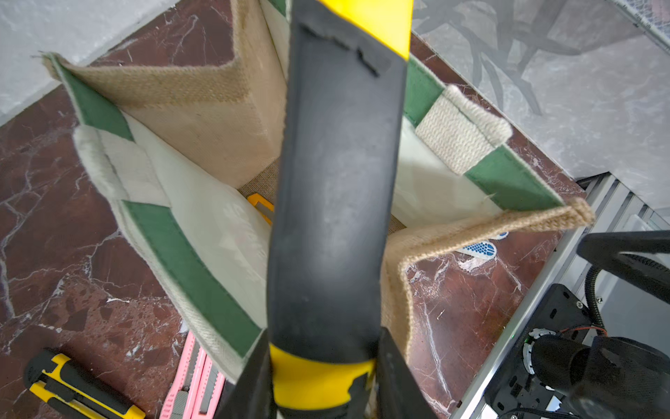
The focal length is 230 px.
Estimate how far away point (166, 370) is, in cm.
29.3
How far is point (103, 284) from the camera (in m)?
0.303
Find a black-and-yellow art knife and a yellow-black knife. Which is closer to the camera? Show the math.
Black-and-yellow art knife: at (336, 182), depth: about 5.9 cm
Yellow-black knife: at (80, 387), depth: about 26.8 cm
Compare the depths: 5.9 < 26.8
Closer: black-and-yellow art knife
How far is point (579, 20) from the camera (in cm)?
31.3
